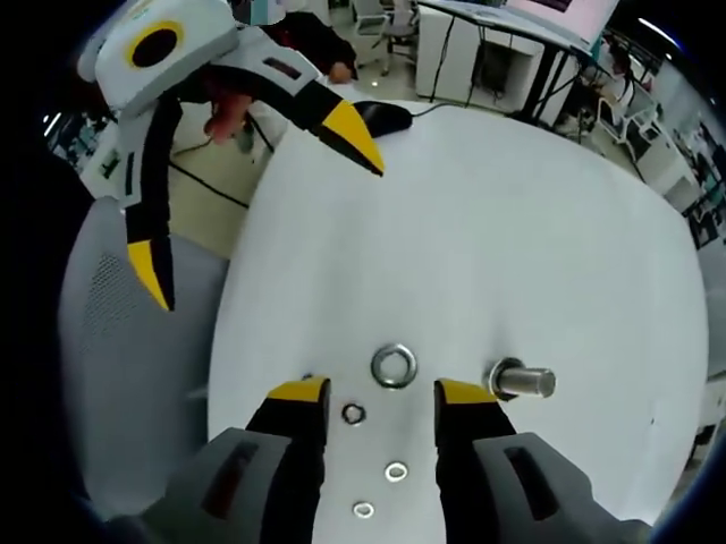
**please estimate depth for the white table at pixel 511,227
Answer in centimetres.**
roughly 21 cm

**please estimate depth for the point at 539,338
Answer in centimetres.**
roughly 18 cm

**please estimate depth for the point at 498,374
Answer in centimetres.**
roughly 15 cm

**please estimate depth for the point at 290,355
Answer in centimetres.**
roughly 19 cm

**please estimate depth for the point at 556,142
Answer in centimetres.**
roughly 26 cm

